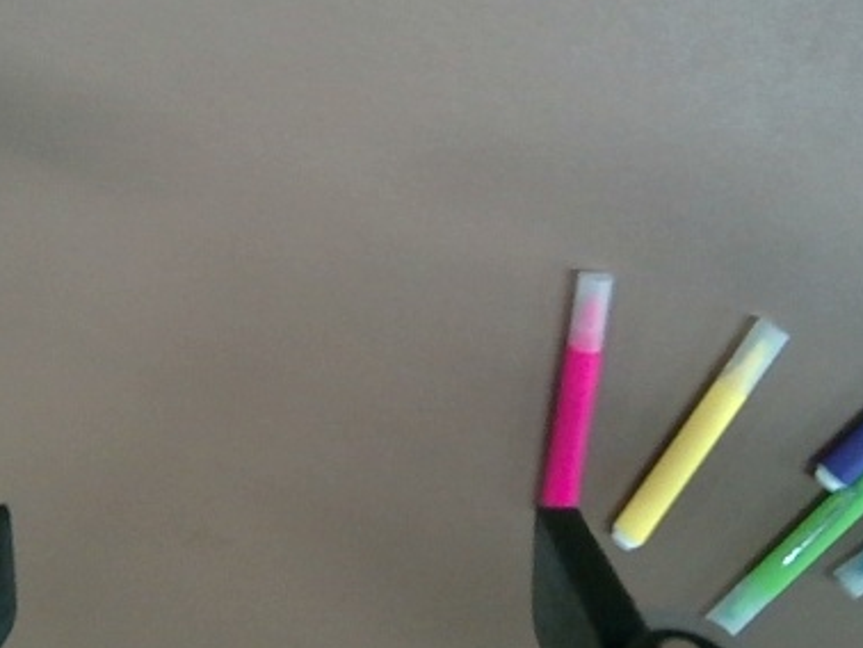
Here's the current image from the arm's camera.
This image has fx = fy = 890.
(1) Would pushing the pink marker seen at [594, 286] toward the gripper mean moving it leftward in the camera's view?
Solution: Yes
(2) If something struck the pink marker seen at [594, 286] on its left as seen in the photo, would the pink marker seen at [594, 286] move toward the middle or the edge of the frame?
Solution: The edge
